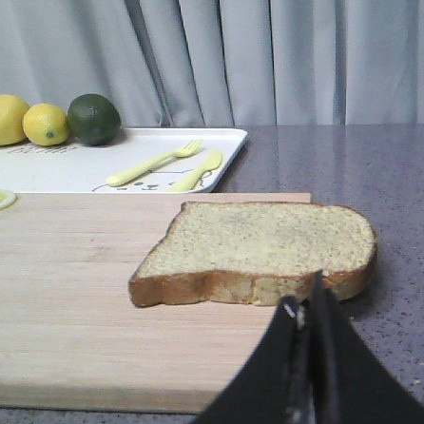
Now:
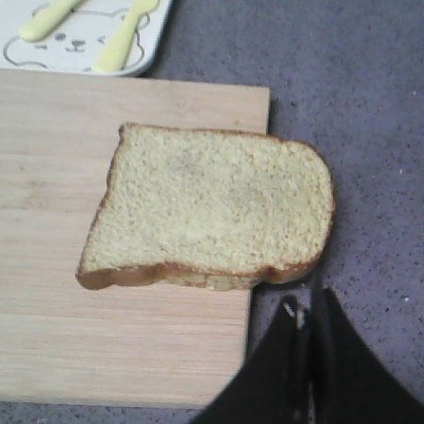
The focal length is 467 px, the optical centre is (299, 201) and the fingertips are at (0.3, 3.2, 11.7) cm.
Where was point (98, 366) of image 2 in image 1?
[136, 360]
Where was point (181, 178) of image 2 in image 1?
[232, 226]
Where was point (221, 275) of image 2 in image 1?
[268, 277]
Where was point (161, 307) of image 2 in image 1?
[206, 318]
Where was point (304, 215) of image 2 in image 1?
[347, 244]
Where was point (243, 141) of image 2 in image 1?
[288, 206]
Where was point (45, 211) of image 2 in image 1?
[106, 262]
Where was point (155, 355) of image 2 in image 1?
[196, 350]
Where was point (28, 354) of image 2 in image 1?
[67, 352]
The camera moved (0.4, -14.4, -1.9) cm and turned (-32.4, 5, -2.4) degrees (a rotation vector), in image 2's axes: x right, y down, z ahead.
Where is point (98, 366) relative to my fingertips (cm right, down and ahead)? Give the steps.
In image 1: (136, 360)
Lens distortion: small
Corrected for the turn = (136, 360) rotated by (32.4, -5, 2.4) degrees = (91, 81)
Parallax in y = 81 - 366 = -285 px
Pixels from centre = 81 - 201 = -120 px
Depth = (focal length · move down - pixels from centre · move ahead) / parallax = (467 · (-14.4) - (-120) · (-1.9)) / (-285) = (-6724.8 - 228) / (-285) = -6952.8 / (-285) = 24.4 cm
Right of the camera ≈ -10.4 cm
Down from the camera ≈ 8.5 cm
From the fingertips = (right, down, depth) - fingertips = (-10.4, 8.5, 24.4) - (0.3, 3.2, 11.7) = (-10.7, 5.3, 12.7) cm
Between the fingers? no
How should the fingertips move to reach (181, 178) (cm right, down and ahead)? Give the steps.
In image 1: (232, 226)
Lens distortion: small
Corrected for the turn = (232, 226) rotated by (32.4, -5, 2.4) degrees = (180, -68)
Parallax in y = -68 - 178 = -246 px
Pixels from centre = -68 - 201 = -269 px
Depth = (focal length · move down - pixels from centre · move ahead) / parallax = (467 · (-14.4) - (-269) · (-1.9)) / (-246) = (-6724.8 - 511.1) / (-246) = -7235.9 / (-246) = 29.4 cm
Right of the camera = (x - centre x) · depth / focal length = (181 - 299) · 29.4 / 467 = -7.4 cm
Down from the camera = (y - centre y) · depth / focal length = (178 - 201) · 29.4 / 467 = -1.4 cm
From the fingertips = (right, down, depth) - fingertips = (-7.4, -1.4, 29.4) - (0.3, 3.2, 11.7) = (-7.7, -4.6, 17.7) cm
Between the fingers? no
